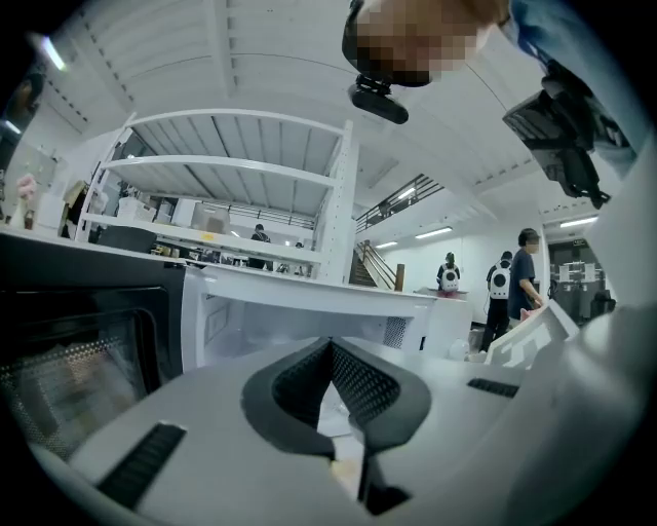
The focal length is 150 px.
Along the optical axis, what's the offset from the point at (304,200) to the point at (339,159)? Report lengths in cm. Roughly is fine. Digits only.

-25

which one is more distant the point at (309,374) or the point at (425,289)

point at (425,289)

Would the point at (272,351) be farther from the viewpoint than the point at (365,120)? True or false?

false

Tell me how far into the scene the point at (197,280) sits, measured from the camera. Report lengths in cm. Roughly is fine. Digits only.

13

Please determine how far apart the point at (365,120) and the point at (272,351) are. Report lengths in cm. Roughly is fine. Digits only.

224

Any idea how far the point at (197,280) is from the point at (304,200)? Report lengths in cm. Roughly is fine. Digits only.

103

